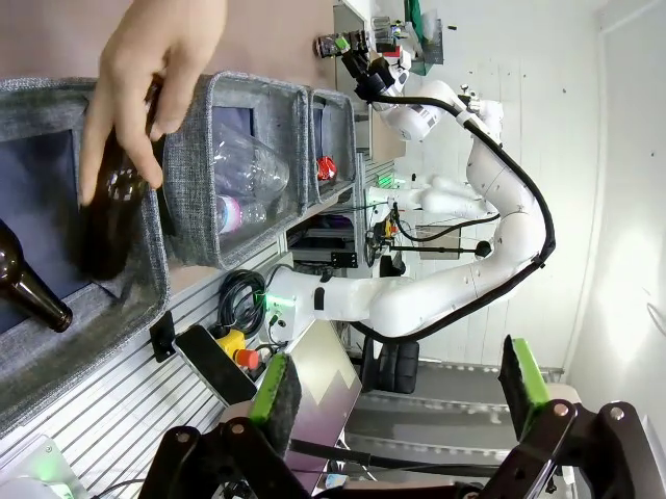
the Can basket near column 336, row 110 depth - 89.6 centimetres
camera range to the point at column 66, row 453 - 38.3 centimetres
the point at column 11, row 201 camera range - 23.2 centimetres
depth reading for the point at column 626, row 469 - 6.0 centimetres
